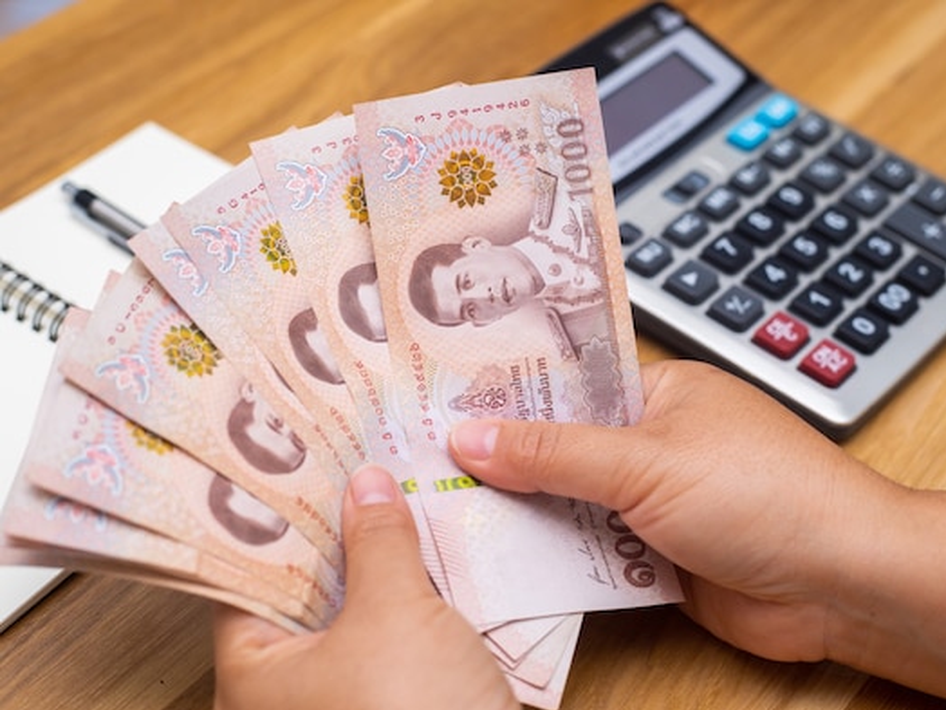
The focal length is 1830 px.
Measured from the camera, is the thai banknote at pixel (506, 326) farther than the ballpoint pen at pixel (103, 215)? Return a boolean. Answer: false
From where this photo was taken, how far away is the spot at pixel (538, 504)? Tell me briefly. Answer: The spot at pixel (538, 504) has a depth from the camera of 571 mm.
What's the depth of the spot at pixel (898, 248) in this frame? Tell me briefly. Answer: Measured from the camera, the spot at pixel (898, 248) is 676 mm away.
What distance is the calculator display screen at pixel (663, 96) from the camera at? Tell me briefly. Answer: From the lens, the calculator display screen at pixel (663, 96) is about 729 mm away.
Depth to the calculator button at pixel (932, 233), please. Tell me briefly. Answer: The calculator button at pixel (932, 233) has a depth from the camera of 684 mm.
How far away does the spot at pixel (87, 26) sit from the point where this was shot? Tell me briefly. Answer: Seen from the camera, the spot at pixel (87, 26) lies at a depth of 770 mm.
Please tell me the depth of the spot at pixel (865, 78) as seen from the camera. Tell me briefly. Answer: Seen from the camera, the spot at pixel (865, 78) lies at a depth of 781 mm.
